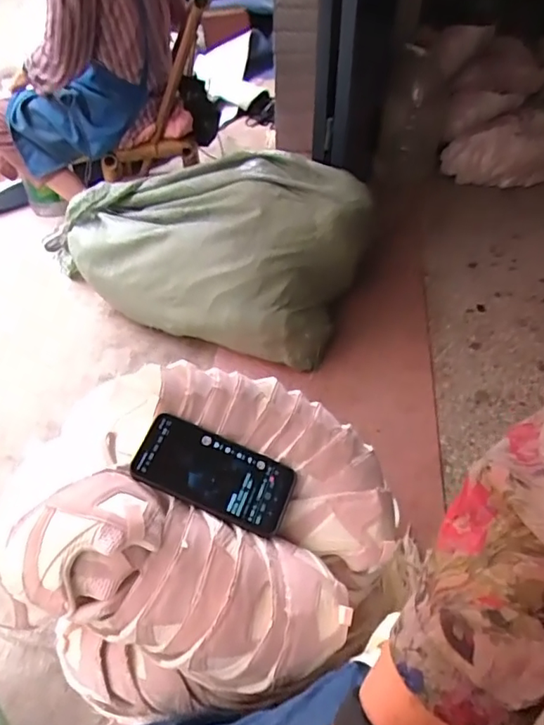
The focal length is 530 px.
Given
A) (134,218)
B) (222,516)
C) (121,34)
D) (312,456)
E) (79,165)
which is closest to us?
(222,516)

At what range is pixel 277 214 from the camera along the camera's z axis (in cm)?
111.2

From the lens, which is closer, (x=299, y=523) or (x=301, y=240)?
(x=299, y=523)

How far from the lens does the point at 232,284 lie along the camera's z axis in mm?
1093

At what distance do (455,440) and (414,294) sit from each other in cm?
48.8

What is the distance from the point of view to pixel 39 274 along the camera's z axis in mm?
1617

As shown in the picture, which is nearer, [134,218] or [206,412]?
[206,412]

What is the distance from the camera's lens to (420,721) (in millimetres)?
276

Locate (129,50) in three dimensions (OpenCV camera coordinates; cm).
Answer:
(-38.9, -85.3, 144.7)

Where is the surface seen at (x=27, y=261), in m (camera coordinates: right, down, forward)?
(-0.803, -0.331, 1.735)

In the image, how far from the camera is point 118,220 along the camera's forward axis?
1.281 m

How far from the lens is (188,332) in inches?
49.62

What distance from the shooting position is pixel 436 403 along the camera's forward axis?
3.787 ft

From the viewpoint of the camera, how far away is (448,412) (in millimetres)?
1141

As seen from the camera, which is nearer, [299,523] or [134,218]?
[299,523]

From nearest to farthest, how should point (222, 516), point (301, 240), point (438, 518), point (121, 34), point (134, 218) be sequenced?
point (222, 516) < point (438, 518) < point (301, 240) < point (134, 218) < point (121, 34)

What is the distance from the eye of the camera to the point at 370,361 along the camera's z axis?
1.291 meters

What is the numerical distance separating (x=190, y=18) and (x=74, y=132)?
1.494 ft

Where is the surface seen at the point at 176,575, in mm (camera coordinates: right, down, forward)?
(-87, 193, 479)

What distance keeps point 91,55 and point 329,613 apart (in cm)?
148.9

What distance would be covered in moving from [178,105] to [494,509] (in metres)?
1.645

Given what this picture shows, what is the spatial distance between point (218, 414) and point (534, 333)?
40.43 inches

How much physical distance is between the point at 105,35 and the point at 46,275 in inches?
26.71
